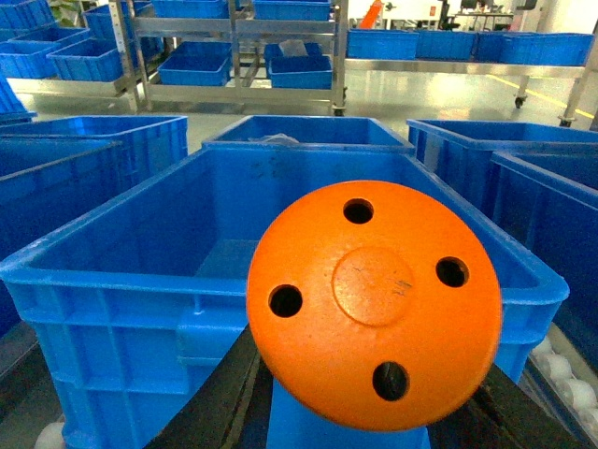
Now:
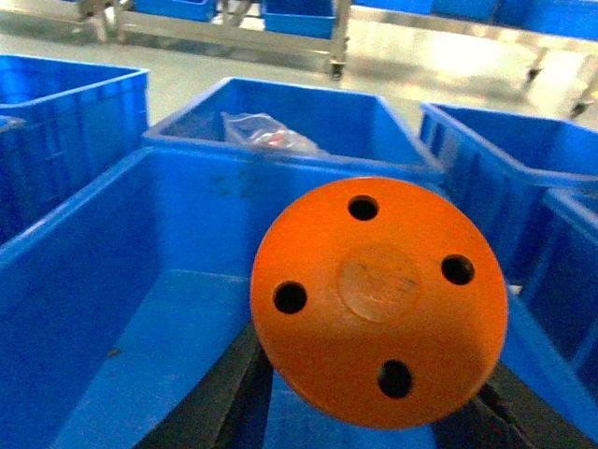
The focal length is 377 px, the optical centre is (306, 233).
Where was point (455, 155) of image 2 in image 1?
[435, 148]
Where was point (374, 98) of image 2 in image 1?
[368, 120]
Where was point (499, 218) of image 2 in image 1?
[466, 182]
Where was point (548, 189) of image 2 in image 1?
[493, 151]
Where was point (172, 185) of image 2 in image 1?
[224, 172]
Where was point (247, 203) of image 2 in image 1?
[277, 181]
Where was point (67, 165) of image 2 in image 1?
[139, 180]
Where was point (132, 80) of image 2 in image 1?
[177, 123]
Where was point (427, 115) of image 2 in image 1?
[412, 127]
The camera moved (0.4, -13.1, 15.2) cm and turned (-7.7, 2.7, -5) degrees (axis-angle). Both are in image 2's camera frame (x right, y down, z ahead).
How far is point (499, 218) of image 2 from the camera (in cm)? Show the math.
Match in image 1: (466, 182)
Lens distortion: small
Without the rotation = (466, 182) rotated by (7.7, -2.7, 5) degrees = (455, 144)
Disparity in y = 144 - 218 = -74 px
Pixels from centre = 144 - 233 = -89 px
Depth = (focal length × move down - pixels from centre × move ahead) / disparity = (377 × (-13.1) - (-89) × 15.2) / (-74) = (-4938.7 - (-1352.8)) / (-74) = -3585.9 / (-74) = 48.5 cm
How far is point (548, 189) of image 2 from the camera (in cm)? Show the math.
Match in image 1: (493, 151)
Lens distortion: small
Without the rotation = (493, 151) rotated by (7.7, -2.7, 5) degrees = (486, 115)
Disparity in y = 115 - 189 = -74 px
Pixels from centre = 115 - 233 = -118 px
Depth = (focal length × move down - pixels from centre × move ahead) / disparity = (377 × (-13.1) - (-118) × 15.2) / (-74) = (-4938.7 - (-1793.6)) / (-74) = -3145.1 / (-74) = 42.5 cm
